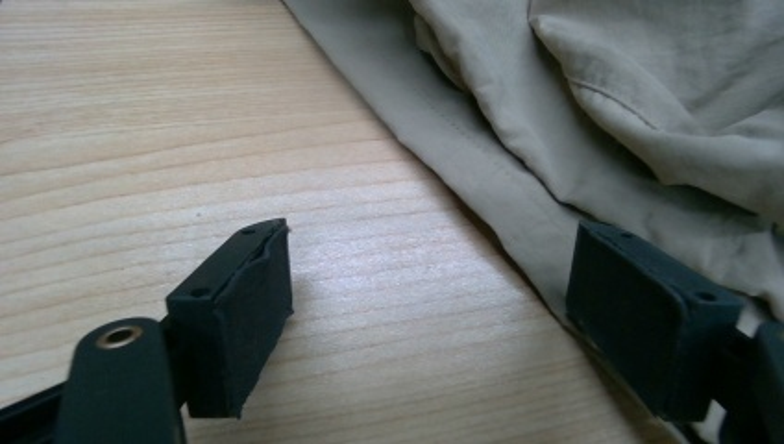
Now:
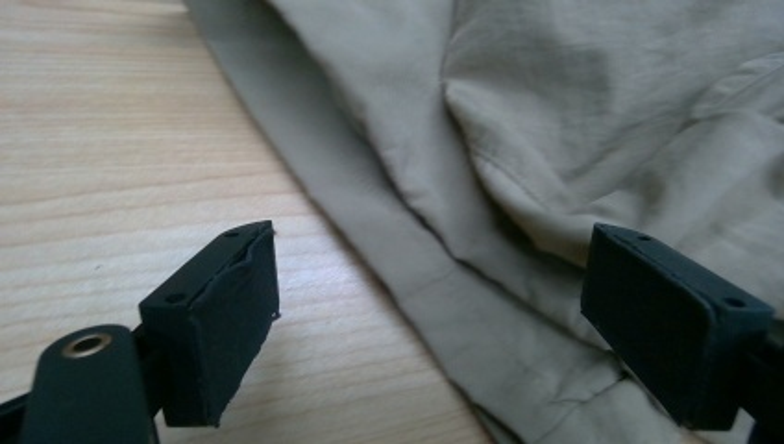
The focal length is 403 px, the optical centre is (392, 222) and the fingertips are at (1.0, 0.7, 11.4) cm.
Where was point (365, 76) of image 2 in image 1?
[455, 7]
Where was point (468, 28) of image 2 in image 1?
out of view
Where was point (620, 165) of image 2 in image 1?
[755, 89]
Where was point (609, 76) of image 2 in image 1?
out of view
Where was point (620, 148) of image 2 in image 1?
[752, 72]
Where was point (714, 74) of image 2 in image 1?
out of view
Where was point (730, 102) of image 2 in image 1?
out of view
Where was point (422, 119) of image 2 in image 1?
[512, 58]
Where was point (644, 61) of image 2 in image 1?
out of view
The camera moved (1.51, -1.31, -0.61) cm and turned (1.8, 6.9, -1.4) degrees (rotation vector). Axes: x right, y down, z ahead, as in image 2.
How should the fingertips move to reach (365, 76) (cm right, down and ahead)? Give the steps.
Match in image 1: (455, 7)
Lens distortion: small
Without the rotation = (455, 7) rotated by (-1.8, -6.9, 1.4) degrees = (410, 26)
Disparity in y = 26 - 76 = -50 px
Pixels from centre = 26 - 222 = -196 px
Depth = (focal length · move down - pixels from centre · move ahead) / disparity = (403 · (-1.31) - (-196) · (-0.61)) / (-50) = (-527.93 - 119.56) / (-50) = -647.49 / (-50) = 12.9 cm
Right of the camera = (x - centre x) · depth / focal length = (365 - 392) · 12.9 / 403 = -0.9 cm
Down from the camera = (y - centre y) · depth / focal length = (76 - 222) · 12.9 / 403 = -4.7 cm
From the fingertips = (right, down, depth) - fingertips = (-0.9, -4.7, 12.9) - (1.0, 0.7, 11.4) = (-1.9, -5.4, 1.5) cm
Between the fingers? no
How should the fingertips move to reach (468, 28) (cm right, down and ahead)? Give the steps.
Match in image 1: out of view, so can't triangulate
Depth ≈ 15.8 cm
Right of the camera = (x - centre x) · depth / focal length = (468 - 392) · 15.8 / 403 = 3.0 cm
Down from the camera = (y - centre y) · depth / focal length = (28 - 222) · 15.8 / 403 = -7.6 cm
From the fingertips = (right, down, depth) - fingertips = (3.0, -7.6, 15.8) - (1.0, 0.7, 11.4) = (2.0, -8.3, 4.4) cm
Between the fingers? no
